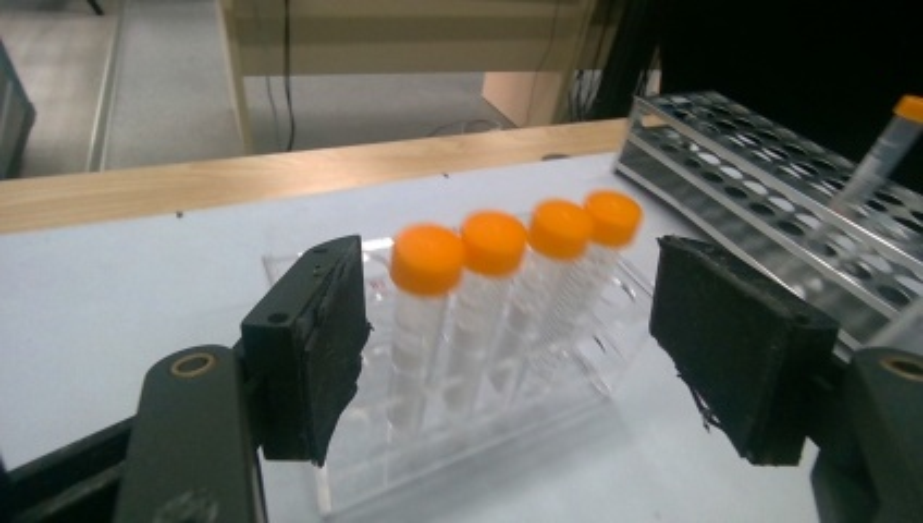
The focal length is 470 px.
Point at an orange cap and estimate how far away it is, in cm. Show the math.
Position in the image: (427, 256)
Edges: (392, 260), (462, 260)
Size in pixels = 462 − 392 = 70 px
True size ≈ 1.9 cm
Depth = focal length × true size ÷ size in pixels = 470 × 1.9 ÷ 70 = 12.8 cm
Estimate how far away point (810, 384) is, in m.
0.070
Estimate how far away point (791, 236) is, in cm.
31.9
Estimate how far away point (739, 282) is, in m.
0.079
